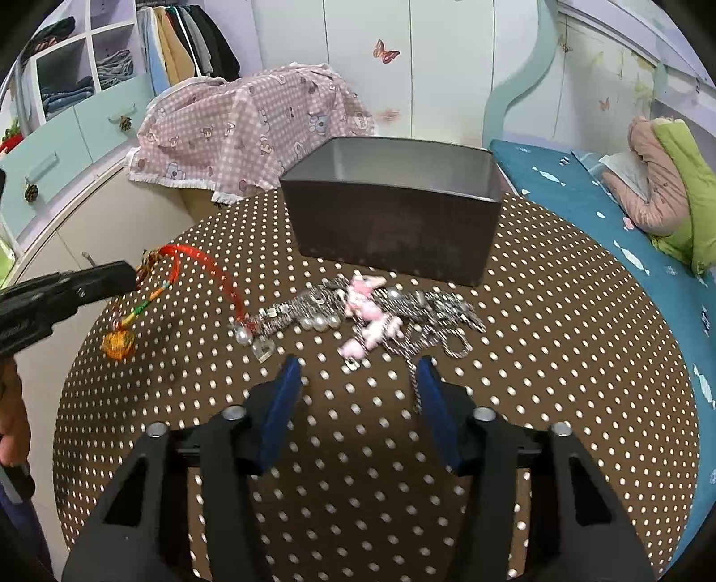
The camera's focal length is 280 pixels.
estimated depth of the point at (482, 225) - 5.6 in
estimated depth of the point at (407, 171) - 8.9 in
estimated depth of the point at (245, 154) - 25.0 in
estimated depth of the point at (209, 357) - 6.3 in
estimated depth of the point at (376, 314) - 6.1 in
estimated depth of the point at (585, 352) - 5.2 in
